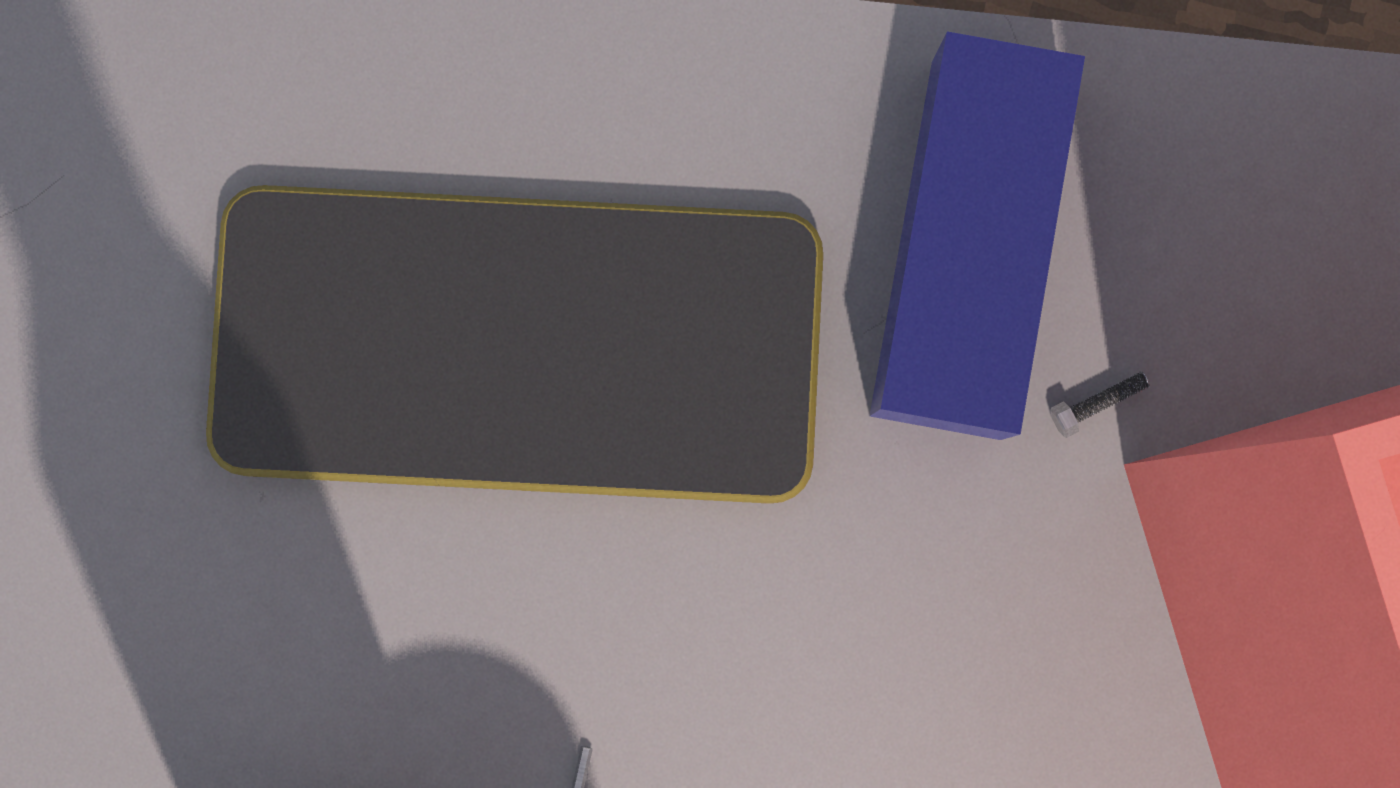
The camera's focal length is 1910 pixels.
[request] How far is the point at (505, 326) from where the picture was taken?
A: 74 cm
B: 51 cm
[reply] B
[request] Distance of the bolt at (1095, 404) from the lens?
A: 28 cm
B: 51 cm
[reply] B
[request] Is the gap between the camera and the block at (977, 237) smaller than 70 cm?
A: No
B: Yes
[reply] B
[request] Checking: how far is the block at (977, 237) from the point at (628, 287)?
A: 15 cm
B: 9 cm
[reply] B
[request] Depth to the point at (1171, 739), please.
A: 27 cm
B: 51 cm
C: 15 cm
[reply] B
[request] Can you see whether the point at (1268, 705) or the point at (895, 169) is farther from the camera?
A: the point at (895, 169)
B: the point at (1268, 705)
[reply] A
